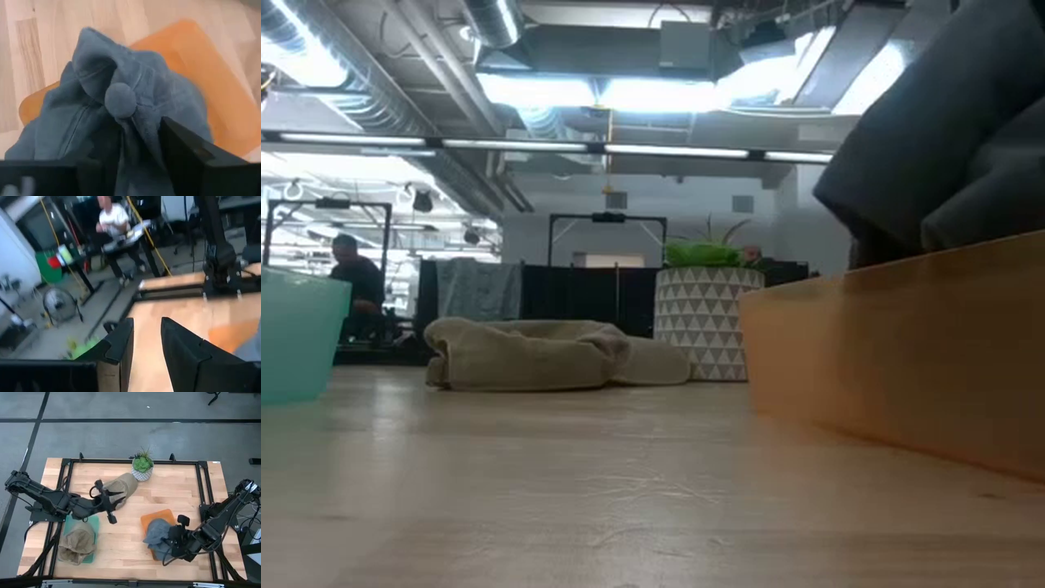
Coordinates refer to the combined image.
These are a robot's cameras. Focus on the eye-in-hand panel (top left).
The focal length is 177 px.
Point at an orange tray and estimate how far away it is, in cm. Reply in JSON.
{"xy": [224, 92], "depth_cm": 29.8}
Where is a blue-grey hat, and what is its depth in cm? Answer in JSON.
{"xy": [116, 109], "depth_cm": 8.8}
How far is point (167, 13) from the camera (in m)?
0.321
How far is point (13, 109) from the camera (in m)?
0.270
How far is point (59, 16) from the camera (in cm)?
30.5
